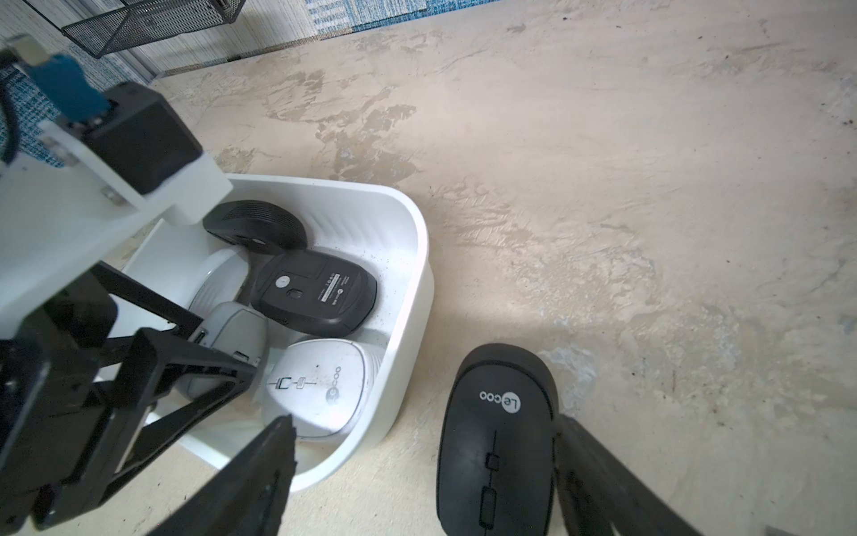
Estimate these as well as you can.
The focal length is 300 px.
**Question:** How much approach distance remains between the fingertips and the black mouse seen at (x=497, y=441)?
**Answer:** ~3.5 centimeters

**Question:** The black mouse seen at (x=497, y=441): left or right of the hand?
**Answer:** right

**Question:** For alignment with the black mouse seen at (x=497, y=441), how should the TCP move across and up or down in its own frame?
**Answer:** 3.6 centimeters to the right, 5.2 centimeters down

